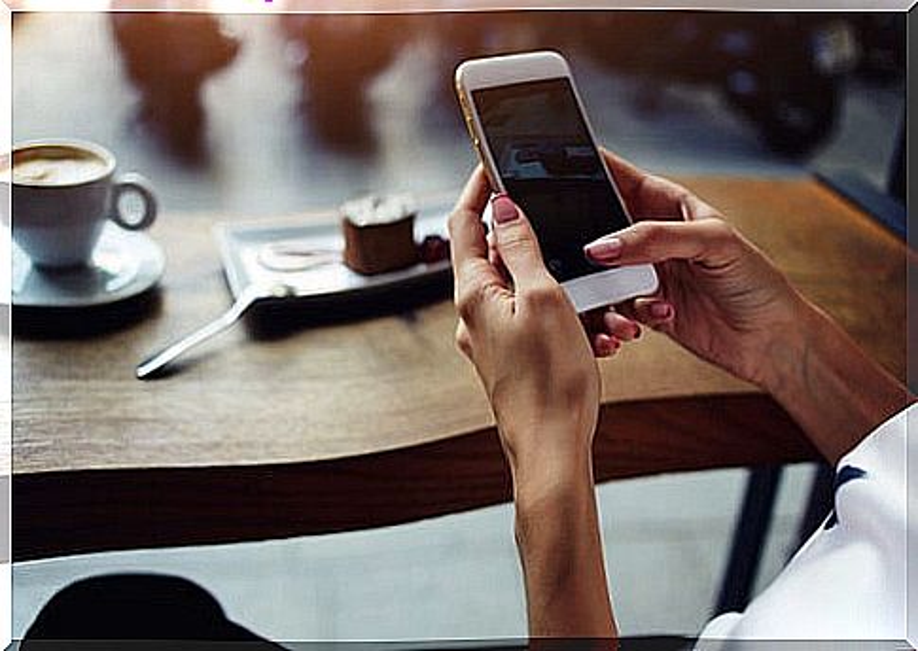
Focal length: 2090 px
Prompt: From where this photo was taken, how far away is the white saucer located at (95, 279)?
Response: 1.63 m.

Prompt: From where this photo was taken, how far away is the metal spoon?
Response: 1.64 m.

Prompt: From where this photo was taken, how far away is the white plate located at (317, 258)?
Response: 1.68 m.

